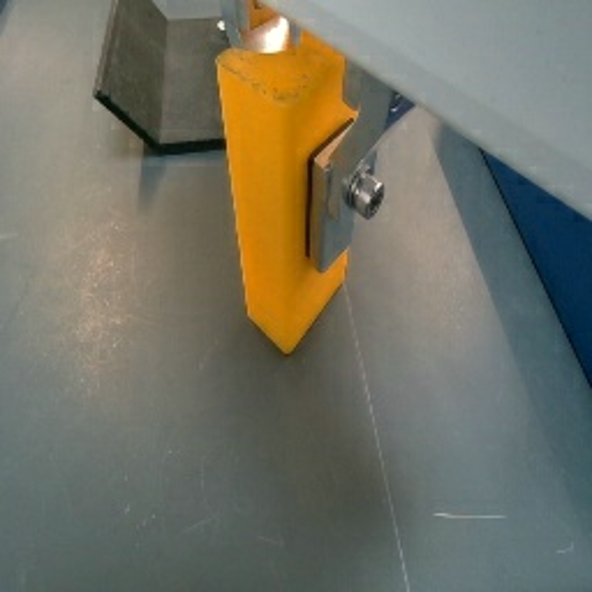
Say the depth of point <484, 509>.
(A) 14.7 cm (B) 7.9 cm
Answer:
A
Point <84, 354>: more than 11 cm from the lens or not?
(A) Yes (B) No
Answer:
A
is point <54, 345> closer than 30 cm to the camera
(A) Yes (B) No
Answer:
A
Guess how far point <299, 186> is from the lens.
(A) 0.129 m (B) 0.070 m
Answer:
A
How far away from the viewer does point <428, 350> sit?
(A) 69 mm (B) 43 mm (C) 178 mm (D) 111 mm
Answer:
C
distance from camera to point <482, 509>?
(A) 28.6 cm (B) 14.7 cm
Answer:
B
